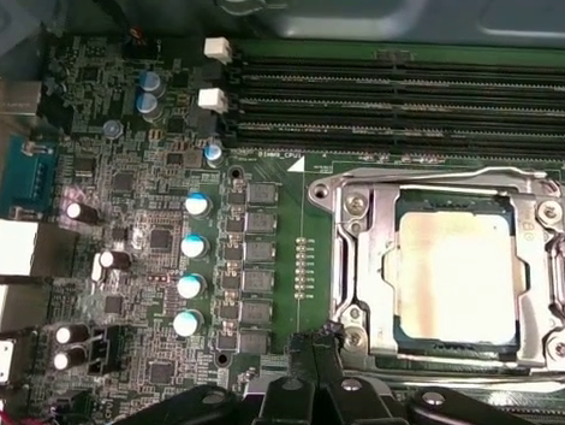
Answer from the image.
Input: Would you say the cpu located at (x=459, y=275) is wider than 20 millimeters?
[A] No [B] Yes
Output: [B] Yes
